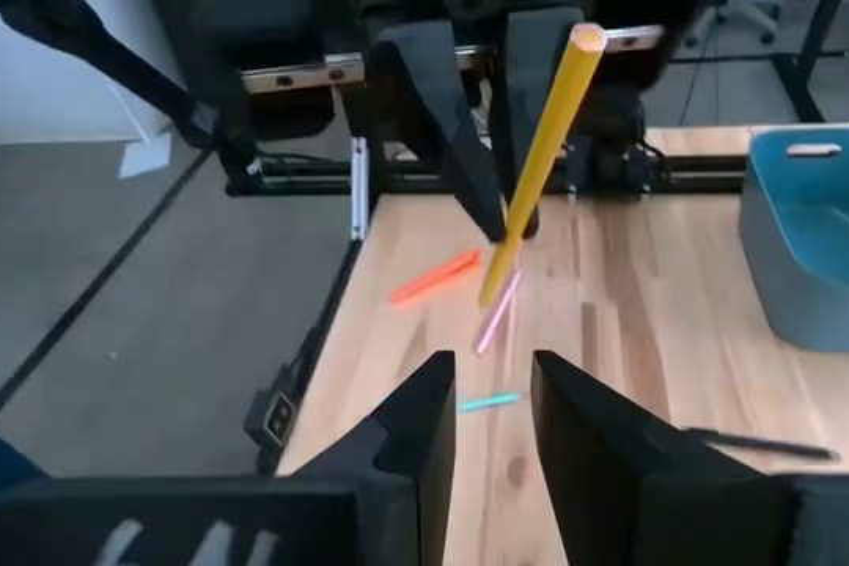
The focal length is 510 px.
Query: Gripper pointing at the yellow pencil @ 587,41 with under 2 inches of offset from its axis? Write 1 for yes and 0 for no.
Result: 0
